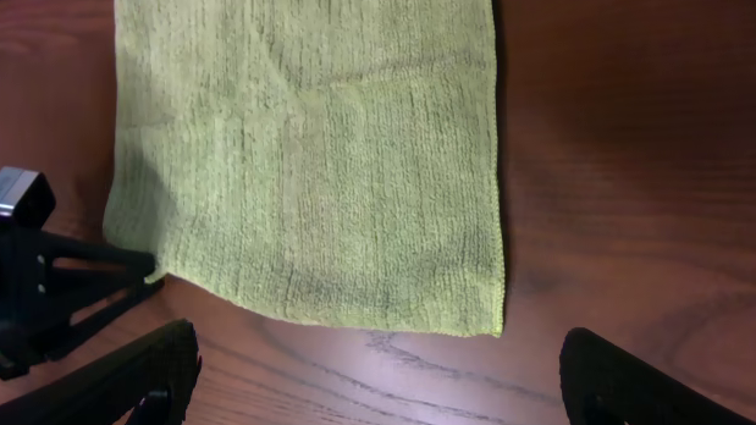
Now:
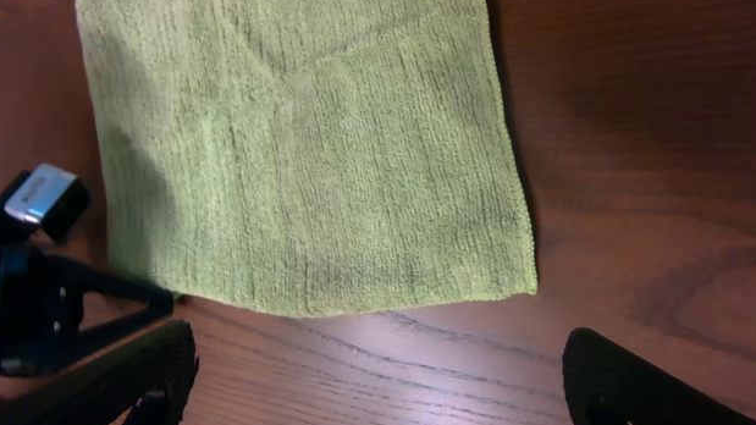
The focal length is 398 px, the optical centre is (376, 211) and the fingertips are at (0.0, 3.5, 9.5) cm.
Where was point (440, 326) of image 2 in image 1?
[442, 364]
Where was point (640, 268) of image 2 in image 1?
[637, 310]
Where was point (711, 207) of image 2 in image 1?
[702, 252]
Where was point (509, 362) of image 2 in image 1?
[511, 401]
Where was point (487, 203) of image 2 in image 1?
[468, 246]
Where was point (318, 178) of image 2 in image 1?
[316, 194]
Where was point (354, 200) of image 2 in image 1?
[347, 221]
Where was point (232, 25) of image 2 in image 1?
[257, 33]
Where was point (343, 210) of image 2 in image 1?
[335, 229]
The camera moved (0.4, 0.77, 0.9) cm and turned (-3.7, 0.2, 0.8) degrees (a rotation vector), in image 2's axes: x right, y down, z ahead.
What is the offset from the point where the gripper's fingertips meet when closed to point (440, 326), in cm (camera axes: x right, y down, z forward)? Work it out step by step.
In image 1: (442, 364)
Lens distortion: small
With the camera's turn undone = (442, 364) rotated by (3.7, -0.2, -0.8) degrees = (441, 334)
Shift in y = 334 − 326 = 8 px, too small to triangulate
Depth ≈ 21.8 cm
Right of the camera = (x − centre x) × depth / focal length = (440 − 376) × 21.8 / 398 = 3.5 cm
Down from the camera = (y − centre y) × depth / focal length = (326 − 211) × 21.8 / 398 = 6.3 cm
From the fingertips = (right, down, depth) − fingertips = (3.5, 6.3, 21.8) − (0.0, 3.5, 9.5) = (3.5, 2.8, 12.3) cm
Is that point where the fingertips would close? no
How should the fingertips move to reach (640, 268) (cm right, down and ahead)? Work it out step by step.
In image 1: (637, 310)
Lens distortion: small, but the shift is too small to rely on once the turn is undone
Depth ≈ 18.1 cm
Right of the camera ≈ 12.2 cm
Down from the camera ≈ 2.6 cm
From the fingertips = (right, down, depth) − fingertips = (12.2, 2.6, 18.1) − (0.0, 3.5, 9.5) = (12.2, -0.9, 8.6) cm
Is that point where the fingertips would close? no
